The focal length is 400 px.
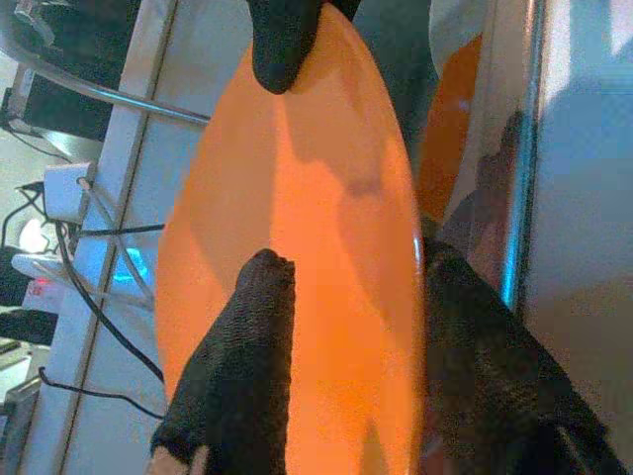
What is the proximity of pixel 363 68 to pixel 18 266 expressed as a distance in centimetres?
57.0

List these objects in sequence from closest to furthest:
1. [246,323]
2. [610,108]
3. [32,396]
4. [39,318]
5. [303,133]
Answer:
[246,323] → [610,108] → [303,133] → [32,396] → [39,318]

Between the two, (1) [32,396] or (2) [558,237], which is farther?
(1) [32,396]

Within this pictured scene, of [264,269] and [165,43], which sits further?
[165,43]

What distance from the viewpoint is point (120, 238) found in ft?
1.69

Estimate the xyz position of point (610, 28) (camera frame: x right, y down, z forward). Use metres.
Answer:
(0.079, -0.059, 0.108)

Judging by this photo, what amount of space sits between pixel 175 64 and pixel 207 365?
0.61m

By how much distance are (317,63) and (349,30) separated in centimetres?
2.6

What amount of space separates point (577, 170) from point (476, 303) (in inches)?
2.45

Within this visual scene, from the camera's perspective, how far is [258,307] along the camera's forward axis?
0.07 m

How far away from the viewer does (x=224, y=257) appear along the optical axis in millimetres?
231

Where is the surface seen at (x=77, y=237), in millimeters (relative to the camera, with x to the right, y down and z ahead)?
(-307, -7, 512)

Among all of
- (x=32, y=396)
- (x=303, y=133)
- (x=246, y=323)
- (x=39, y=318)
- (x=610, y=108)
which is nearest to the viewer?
(x=246, y=323)

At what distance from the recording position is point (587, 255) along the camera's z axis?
100 mm

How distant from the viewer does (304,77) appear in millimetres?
152

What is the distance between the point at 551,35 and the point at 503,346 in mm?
109

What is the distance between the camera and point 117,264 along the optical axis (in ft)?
1.72

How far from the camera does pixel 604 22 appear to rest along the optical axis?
110mm

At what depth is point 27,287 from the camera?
540 millimetres

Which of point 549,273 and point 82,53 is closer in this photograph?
point 549,273

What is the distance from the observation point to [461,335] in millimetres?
70

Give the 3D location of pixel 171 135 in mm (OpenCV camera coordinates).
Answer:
(-206, -152, 561)
